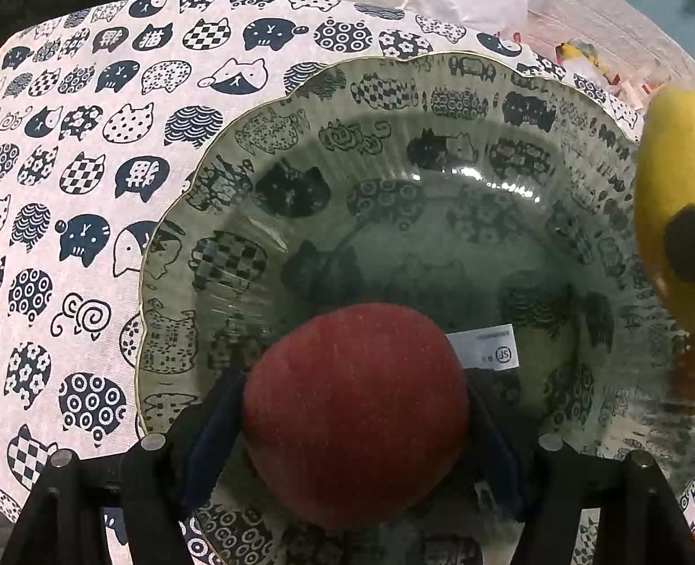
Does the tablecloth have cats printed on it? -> Yes, lots of cats.
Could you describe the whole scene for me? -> A black two-fingered gripper is around a round, dark red object that looks like a toy fruit, above a clear, greenish dish with a scalloped rim. The dish sits on a white cloth printed with dark, patterned cats, and a white label shows near the red object. Part of a yellow object with a dark spot is visible at the right edge.
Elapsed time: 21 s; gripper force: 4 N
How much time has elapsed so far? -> So far, 21 seconds have elapsed.
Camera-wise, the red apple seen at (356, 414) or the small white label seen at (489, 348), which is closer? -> Between the red apple seen at (356, 414) and the small white label seen at (489, 348), the lens is nearest to the red apple.
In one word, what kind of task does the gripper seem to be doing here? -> Pick-and-place
